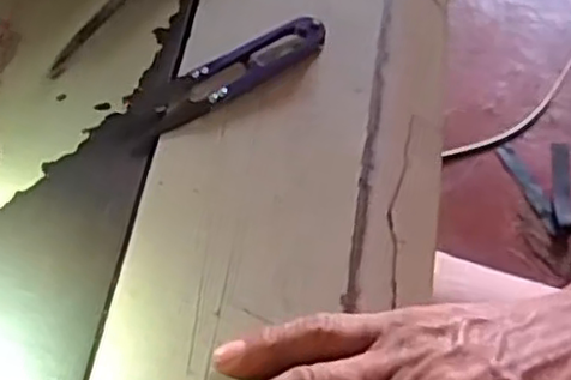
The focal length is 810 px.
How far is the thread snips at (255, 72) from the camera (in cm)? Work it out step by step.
Opposite edges: (125, 128), (324, 27)
Physical size ≈ 10.5 cm
Apparent size = √((324 - 125)² + (128 - 27)²) = 223 px
Distance from the camera = focal length × physical size / apparent size = 810 × 10.5 / 223 = 38.1 cm
